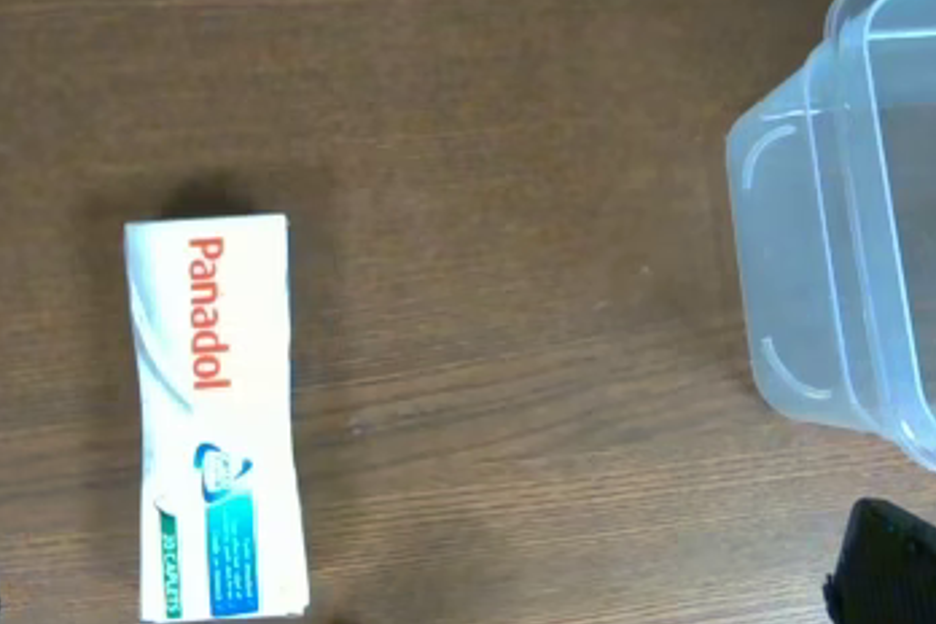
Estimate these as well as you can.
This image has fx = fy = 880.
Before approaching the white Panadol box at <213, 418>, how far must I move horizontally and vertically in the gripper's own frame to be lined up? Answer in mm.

Left 62 mm / down 90 mm

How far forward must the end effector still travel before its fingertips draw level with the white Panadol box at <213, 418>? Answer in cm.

Around 14.1 cm

